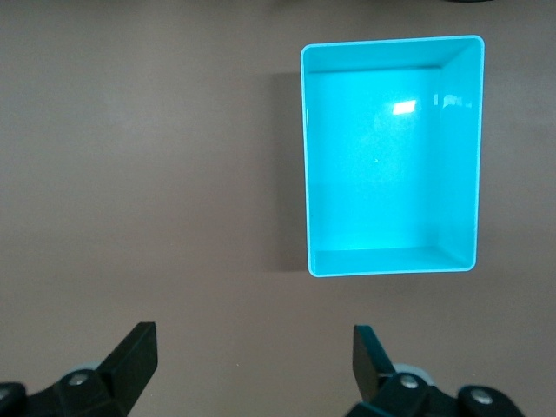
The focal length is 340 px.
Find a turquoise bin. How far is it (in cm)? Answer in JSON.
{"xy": [393, 108], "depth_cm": 54.5}
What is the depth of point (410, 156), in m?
0.555
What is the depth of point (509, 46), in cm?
52.6
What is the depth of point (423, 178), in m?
0.560
